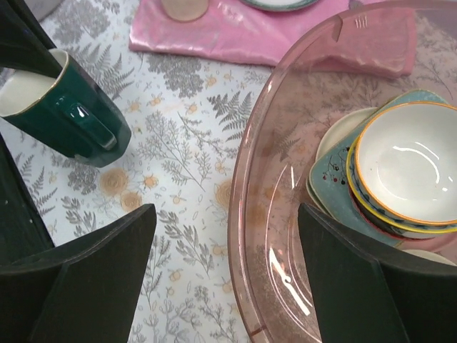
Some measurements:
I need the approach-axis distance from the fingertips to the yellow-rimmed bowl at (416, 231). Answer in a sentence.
The axial distance from the jaws to the yellow-rimmed bowl at (416, 231) is 1.3 inches.
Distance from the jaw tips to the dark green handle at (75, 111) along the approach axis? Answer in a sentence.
Projected onto the approach axis, the distance from the fingertips to the dark green handle at (75, 111) comes to 4.8 inches.
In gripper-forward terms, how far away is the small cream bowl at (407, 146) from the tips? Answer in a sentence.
The fingertips would draw even with the small cream bowl at (407, 146) after a forward move of 4.1 inches.
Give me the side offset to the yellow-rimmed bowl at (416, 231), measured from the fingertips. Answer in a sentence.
Compared with the fingertips, the yellow-rimmed bowl at (416, 231) sits off to the side by 6.4 inches to the right.
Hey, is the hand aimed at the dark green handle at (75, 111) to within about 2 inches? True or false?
False.
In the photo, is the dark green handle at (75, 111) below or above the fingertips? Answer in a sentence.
In the photo, the dark green handle at (75, 111) is above the fingertips.
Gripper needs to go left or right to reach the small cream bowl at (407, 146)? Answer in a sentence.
Aligning the TCP with the small cream bowl at (407, 146) requires a shift to the right.
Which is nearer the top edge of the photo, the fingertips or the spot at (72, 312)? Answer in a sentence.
The fingertips are closer to the top edge than the spot at (72, 312).
